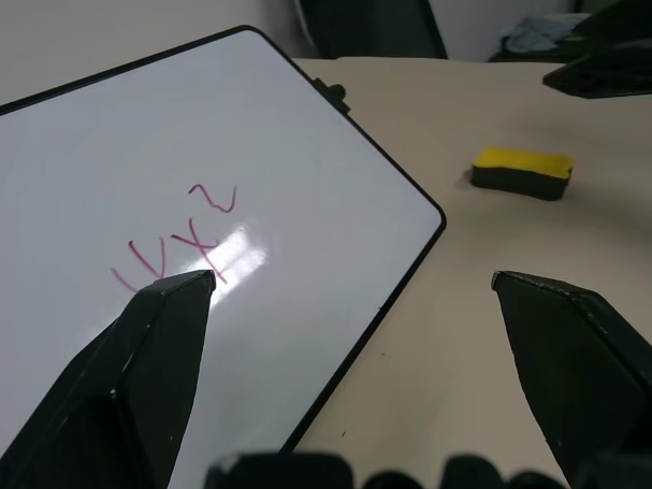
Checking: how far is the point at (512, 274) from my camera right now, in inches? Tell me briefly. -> I'd say 3.9 inches.
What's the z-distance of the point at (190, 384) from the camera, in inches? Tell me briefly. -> Estimated at 3.2 inches.
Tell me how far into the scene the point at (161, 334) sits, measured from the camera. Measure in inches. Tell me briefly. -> The depth is 2.7 inches.
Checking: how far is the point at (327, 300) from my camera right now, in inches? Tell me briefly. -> I'd estimate 9.7 inches.
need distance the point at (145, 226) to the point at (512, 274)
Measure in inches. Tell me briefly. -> I get 7.3 inches.
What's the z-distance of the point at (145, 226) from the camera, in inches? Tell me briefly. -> Approximately 8.7 inches.
